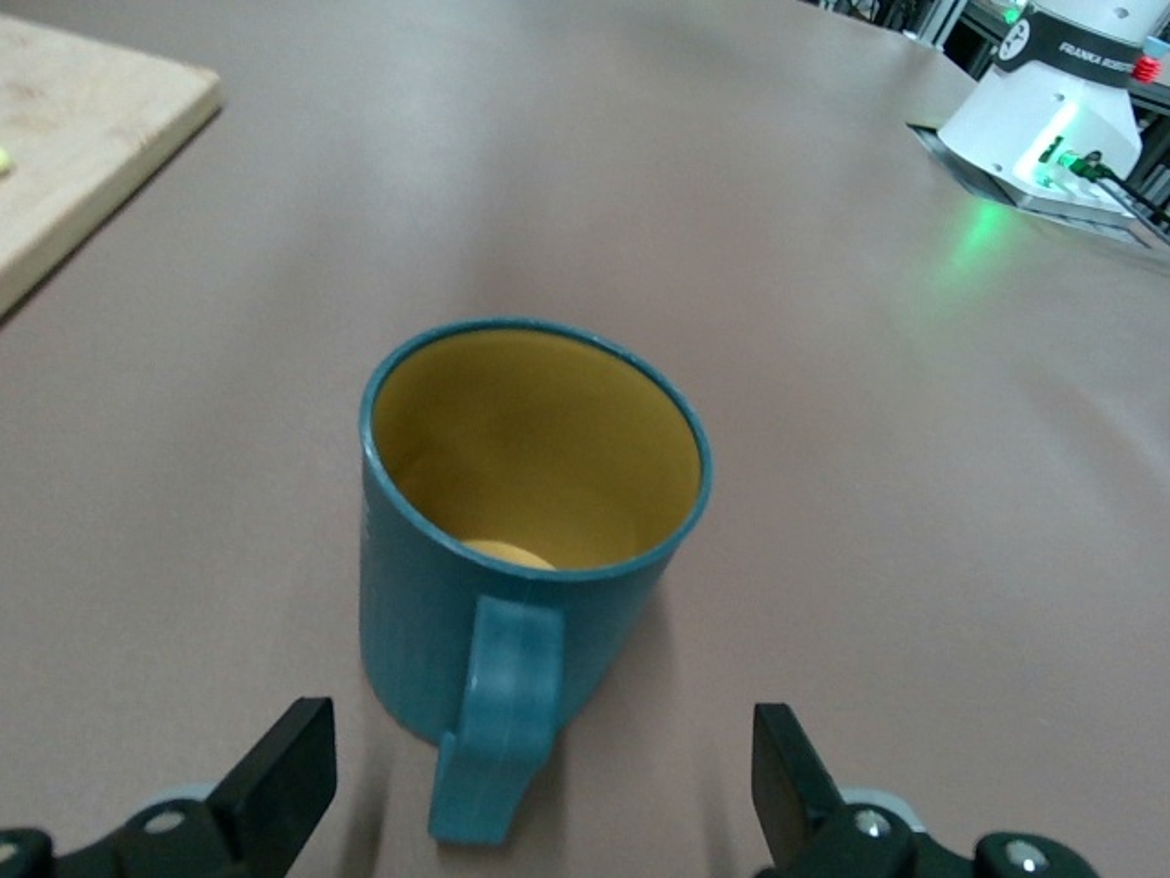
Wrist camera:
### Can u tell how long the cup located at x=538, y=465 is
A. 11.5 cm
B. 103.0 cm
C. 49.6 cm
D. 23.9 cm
A.

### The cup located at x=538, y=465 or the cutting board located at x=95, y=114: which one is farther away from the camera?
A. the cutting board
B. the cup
A.

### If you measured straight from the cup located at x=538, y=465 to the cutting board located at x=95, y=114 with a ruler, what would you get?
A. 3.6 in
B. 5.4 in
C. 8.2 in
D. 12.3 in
D.

